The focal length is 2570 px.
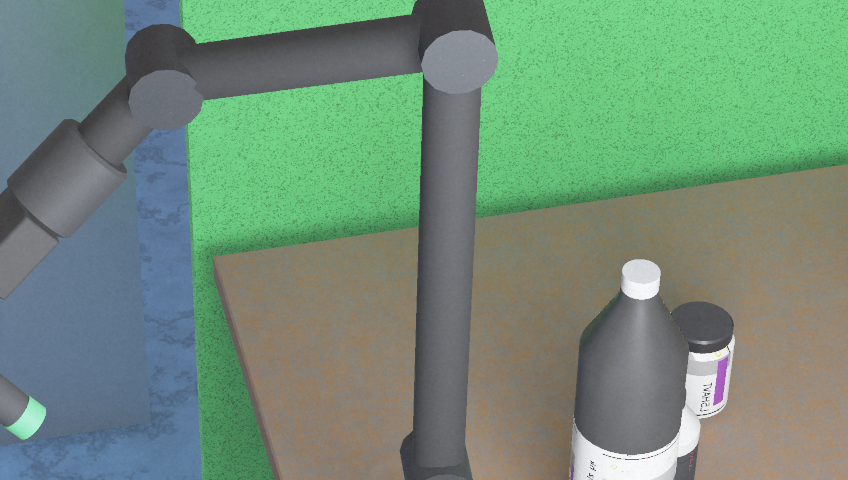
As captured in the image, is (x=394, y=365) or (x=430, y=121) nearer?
(x=430, y=121)

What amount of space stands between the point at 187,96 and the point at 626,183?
35.36 inches

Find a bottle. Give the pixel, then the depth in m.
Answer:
[630, 385], 2.027 m

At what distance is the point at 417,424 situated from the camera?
2.002m

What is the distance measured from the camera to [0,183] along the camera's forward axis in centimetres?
335.3

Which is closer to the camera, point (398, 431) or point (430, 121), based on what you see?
point (430, 121)

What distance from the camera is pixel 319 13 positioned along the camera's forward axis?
2421mm

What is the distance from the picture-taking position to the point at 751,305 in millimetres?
2461

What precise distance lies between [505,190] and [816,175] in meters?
0.318

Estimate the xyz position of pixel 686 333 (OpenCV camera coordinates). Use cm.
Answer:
(23.3, 8.3, 228.2)

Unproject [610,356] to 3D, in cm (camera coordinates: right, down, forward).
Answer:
(14.7, 9.2, 202.7)

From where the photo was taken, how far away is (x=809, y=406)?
235.2 cm

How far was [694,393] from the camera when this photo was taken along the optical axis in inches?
90.87

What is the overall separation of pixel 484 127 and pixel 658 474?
1.855 ft

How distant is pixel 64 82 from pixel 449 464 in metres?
1.401

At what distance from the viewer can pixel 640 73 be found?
8.414 feet

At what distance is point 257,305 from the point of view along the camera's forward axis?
96.31 inches

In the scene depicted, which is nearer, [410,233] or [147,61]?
[147,61]
